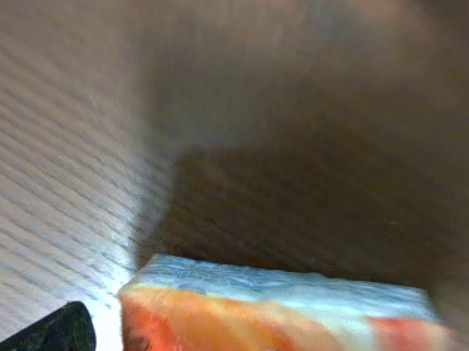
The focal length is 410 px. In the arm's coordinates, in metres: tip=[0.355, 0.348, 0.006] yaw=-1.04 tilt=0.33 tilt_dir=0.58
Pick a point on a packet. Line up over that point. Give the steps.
Packet: at (252, 337)
Where the gripper would land: (285, 329)
Offset right in the image ≈ -0.007 m
Offset up in the image ≈ 0.003 m
Image right, in the arm's axes = (cos(yaw), sin(yaw)) = (cos(-1.04), sin(-1.04)) = (0.506, -0.862)
Image up, in the arm's axes = (-sin(yaw), cos(yaw)) = (0.862, 0.506)
Move = offset right × image right + offset up × image up = -0.007 × (0.506, -0.862) + 0.003 × (0.862, 0.506) = (-0.001, 0.008) m
Goal = tip + move = (0.355, 0.348) + (-0.001, 0.008) = (0.354, 0.356) m
Length of the move = √((-0.001)² + 0.008²) = 0.008 m
Already lined up (within 0.02 m)? 0.008 < 0.02, so yes
